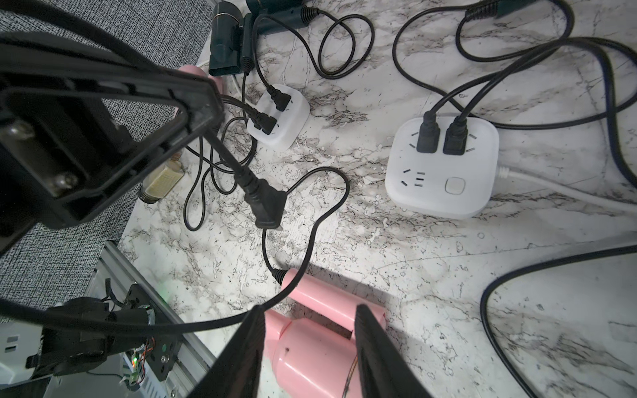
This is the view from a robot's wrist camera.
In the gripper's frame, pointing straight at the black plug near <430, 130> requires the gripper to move up.
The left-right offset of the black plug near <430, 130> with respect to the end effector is 12 cm right.
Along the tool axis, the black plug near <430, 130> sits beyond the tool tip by 16 cm.
